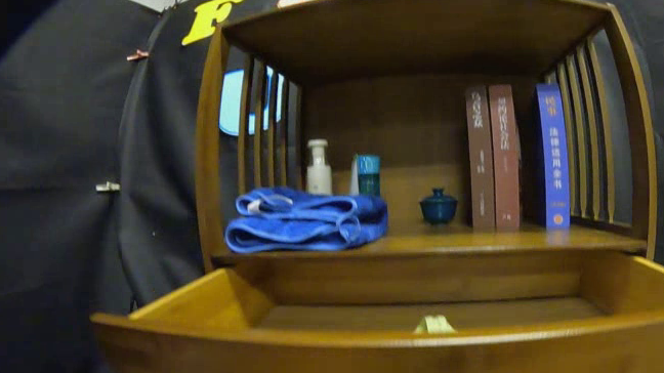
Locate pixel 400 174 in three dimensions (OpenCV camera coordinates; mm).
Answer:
(141, -30, 703)

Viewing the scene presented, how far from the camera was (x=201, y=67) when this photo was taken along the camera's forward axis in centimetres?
129.2

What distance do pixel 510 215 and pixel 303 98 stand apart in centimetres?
54.2

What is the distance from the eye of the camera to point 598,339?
4.33 inches

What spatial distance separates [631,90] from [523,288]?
0.35 metres

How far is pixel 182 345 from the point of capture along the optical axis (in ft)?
0.58

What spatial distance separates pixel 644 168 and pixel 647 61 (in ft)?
2.83

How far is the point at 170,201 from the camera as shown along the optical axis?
4.137 feet

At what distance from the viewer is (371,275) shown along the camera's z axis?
44.7 cm

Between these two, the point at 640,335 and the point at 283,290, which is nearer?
the point at 640,335

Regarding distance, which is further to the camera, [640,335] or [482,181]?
[482,181]

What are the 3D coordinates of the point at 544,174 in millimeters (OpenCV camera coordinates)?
(321, -37, 448)

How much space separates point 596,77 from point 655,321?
17.48 inches

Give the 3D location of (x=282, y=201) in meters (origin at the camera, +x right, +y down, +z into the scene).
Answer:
(-0.065, 0.020, 0.435)

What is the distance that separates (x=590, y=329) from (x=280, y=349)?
16.3 cm

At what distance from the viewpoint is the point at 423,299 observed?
42.4 cm

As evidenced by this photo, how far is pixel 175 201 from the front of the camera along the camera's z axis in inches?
49.47

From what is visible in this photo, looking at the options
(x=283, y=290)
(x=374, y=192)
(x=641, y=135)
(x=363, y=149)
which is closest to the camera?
(x=641, y=135)

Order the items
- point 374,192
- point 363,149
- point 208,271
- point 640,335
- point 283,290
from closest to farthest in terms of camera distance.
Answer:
point 640,335, point 208,271, point 283,290, point 374,192, point 363,149

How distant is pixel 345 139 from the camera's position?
2.451 feet

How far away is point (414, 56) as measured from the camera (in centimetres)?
59.9

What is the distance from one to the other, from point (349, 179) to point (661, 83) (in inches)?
38.72

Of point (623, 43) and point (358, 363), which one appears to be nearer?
point (358, 363)
